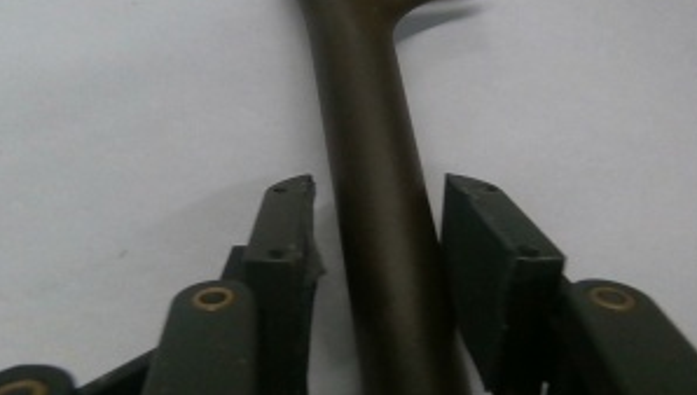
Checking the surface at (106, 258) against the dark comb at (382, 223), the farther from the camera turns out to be the surface at (106, 258).
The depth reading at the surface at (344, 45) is 10.6 cm.
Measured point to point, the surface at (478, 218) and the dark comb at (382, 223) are 1.7 cm apart.
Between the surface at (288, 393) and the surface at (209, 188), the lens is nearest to the surface at (288, 393).
